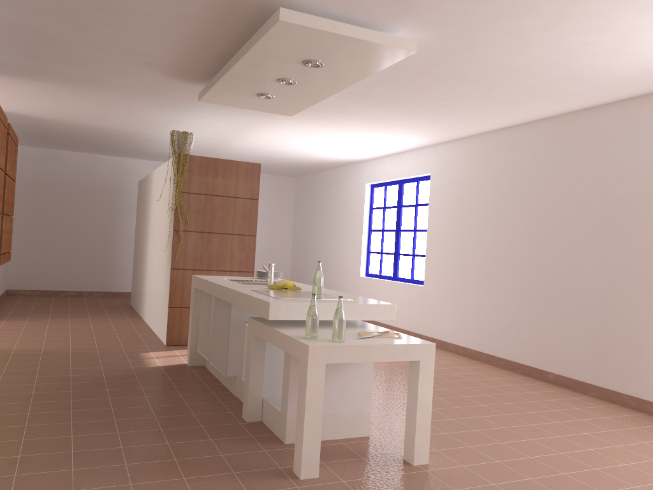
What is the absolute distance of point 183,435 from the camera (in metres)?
3.23

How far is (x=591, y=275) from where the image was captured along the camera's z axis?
4.89m

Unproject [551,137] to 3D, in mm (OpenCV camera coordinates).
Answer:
(2145, -1026, 5397)

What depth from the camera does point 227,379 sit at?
431cm

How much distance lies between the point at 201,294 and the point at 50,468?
2351 millimetres

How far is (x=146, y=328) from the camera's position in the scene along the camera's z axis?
6.91 m

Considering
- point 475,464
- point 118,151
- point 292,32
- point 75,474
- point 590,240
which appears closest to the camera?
point 75,474

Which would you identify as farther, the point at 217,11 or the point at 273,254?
the point at 273,254

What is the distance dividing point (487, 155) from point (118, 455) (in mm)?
4830

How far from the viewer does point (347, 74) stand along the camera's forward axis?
158 inches

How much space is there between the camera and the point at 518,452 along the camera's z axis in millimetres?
3287

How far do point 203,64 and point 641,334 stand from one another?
13.3 ft

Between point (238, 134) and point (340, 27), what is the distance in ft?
13.7

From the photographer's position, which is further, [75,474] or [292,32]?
[292,32]

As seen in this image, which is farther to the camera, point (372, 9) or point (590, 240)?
point (590, 240)

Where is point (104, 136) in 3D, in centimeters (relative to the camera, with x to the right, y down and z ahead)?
(-317, -154, 806)

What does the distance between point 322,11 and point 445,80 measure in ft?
4.97

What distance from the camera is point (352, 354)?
2.82m

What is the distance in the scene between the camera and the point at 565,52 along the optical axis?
12.2 feet

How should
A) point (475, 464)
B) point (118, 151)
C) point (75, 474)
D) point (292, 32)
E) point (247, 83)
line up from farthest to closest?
point (118, 151) > point (247, 83) > point (292, 32) > point (475, 464) > point (75, 474)

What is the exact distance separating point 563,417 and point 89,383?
11.5ft

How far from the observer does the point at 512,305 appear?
574cm

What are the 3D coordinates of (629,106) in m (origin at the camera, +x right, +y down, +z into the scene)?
(2.49, -1.14, 4.65)
